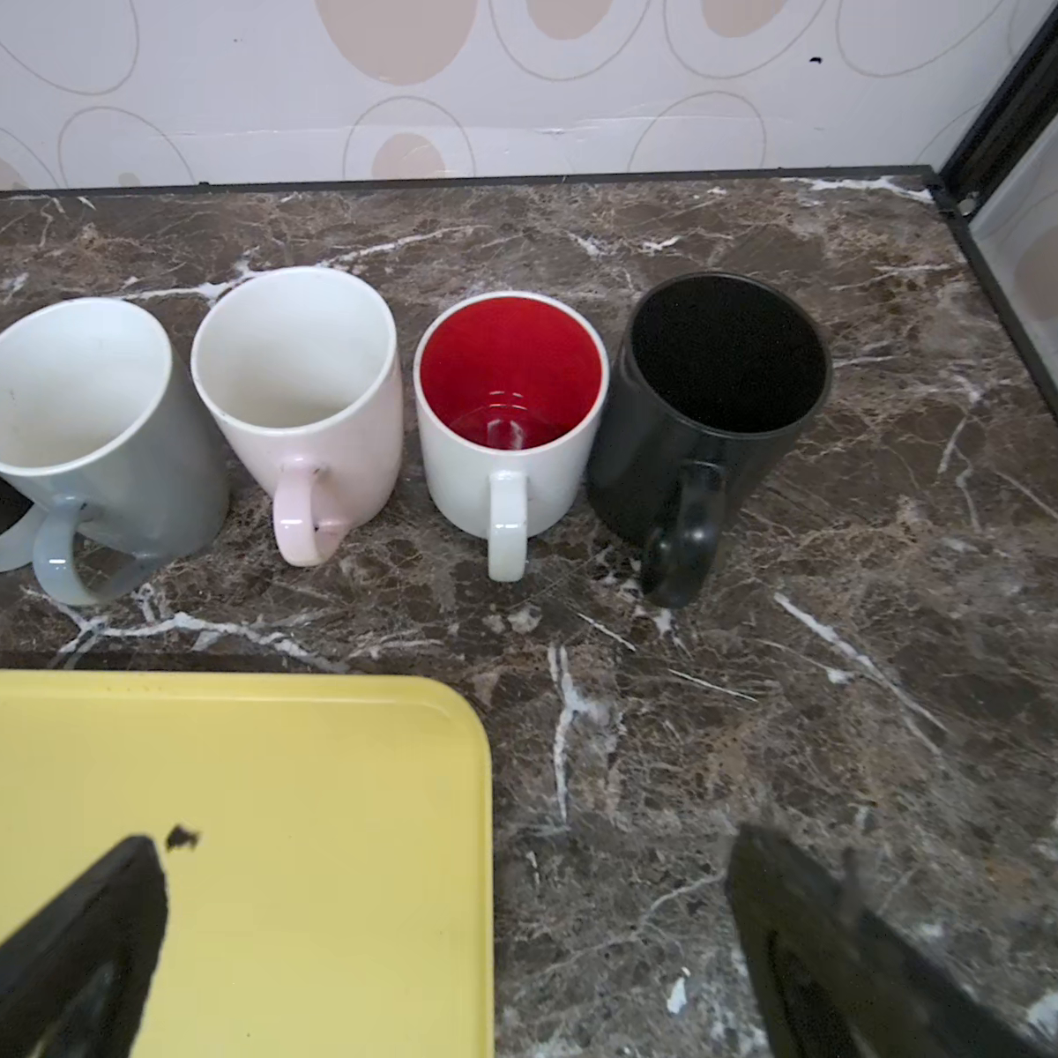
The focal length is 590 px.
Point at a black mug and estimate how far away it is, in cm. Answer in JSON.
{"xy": [724, 365], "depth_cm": 28.1}
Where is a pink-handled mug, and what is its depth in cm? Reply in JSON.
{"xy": [294, 346], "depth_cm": 27.0}
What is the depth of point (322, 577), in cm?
30.2
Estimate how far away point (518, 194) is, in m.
0.429
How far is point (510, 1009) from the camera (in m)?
0.222
